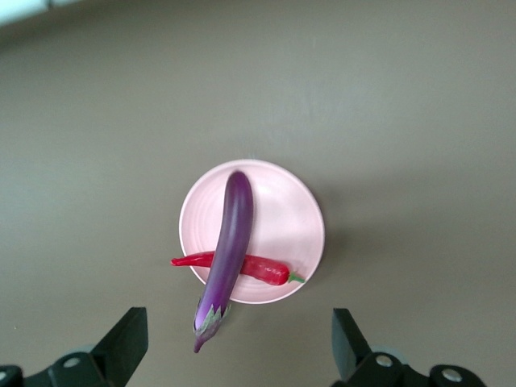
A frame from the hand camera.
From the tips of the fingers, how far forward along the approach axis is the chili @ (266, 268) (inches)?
10.7 in
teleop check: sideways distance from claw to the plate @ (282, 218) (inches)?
right 1.6 in
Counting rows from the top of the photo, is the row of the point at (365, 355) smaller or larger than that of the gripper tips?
larger
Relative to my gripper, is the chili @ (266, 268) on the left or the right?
right
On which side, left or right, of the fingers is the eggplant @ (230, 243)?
left
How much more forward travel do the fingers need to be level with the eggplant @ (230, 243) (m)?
0.269 m
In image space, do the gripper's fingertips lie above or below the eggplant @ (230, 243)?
below
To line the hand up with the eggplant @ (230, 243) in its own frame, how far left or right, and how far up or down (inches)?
left 1.3 in, then down 1.0 in
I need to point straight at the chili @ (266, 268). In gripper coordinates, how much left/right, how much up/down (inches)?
right 0.7 in, then down 2.5 in
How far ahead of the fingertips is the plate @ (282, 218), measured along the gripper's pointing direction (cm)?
27.7 cm
